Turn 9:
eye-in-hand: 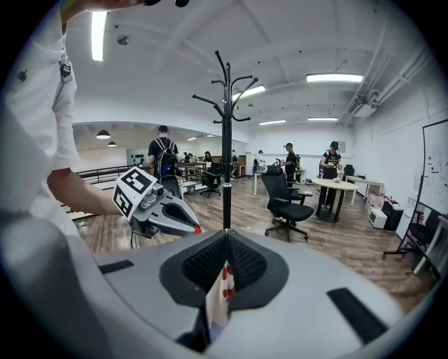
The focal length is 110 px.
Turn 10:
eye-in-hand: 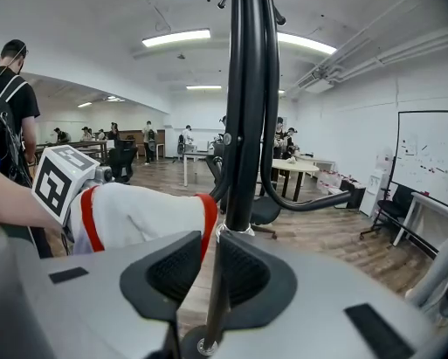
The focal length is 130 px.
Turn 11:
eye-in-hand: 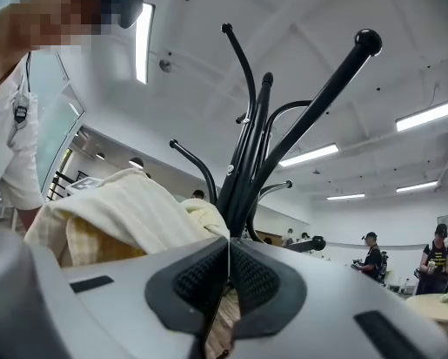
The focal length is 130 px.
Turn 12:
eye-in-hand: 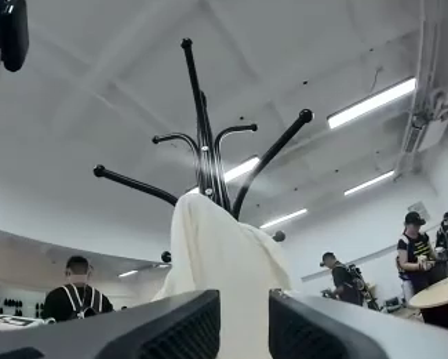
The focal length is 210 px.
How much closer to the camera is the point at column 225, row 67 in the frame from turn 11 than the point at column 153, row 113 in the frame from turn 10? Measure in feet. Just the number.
8.2
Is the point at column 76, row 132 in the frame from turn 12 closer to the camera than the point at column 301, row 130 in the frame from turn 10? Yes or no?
yes
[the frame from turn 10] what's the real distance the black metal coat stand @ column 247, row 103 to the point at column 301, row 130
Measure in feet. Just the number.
19.8
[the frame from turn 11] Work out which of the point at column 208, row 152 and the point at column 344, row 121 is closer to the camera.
point at column 344, row 121
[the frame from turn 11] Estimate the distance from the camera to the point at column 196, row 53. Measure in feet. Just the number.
6.1
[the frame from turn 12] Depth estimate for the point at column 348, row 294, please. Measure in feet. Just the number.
7.5
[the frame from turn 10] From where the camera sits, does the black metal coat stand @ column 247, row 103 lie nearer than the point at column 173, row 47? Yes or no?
yes
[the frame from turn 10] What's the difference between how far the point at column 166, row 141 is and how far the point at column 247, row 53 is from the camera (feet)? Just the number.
16.8
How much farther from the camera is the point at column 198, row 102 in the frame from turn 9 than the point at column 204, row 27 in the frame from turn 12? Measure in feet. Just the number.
3.9
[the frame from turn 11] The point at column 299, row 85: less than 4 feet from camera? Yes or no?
no
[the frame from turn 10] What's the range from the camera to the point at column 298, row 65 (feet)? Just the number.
9.0
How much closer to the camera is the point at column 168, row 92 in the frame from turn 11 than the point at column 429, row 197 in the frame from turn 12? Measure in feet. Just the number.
3.7
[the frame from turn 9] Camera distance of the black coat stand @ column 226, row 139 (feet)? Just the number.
1.8
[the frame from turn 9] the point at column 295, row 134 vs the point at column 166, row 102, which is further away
point at column 295, row 134
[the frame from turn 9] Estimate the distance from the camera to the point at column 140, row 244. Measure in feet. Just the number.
3.6
